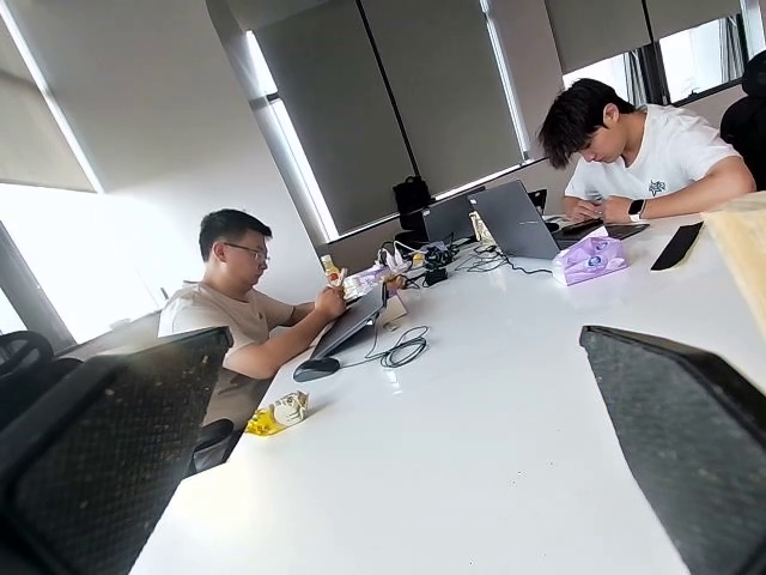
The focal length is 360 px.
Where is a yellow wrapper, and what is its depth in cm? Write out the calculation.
Location: (289, 410)
Endpoints: (246, 432), (307, 401)
Size in pixels = √((307 - 246)² + (432 - 401)²) = 68 px
True size ≈ 10.5 cm
Distance from the camera = focal length × true size / size in pixels = 360 × 10.5 / 68 = 55.6 cm
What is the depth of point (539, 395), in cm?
44.2
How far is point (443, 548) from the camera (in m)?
0.299
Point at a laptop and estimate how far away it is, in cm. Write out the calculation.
Location: (365, 310)
Endpoints: (312, 353), (386, 293)
Size in pixels = √((386 - 312)² + (353 - 293)²) = 95 px
True size ≈ 23.6 cm
Distance from the camera = focal length × true size / size in pixels = 360 × 23.6 / 95 = 89.4 cm
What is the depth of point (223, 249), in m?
1.049
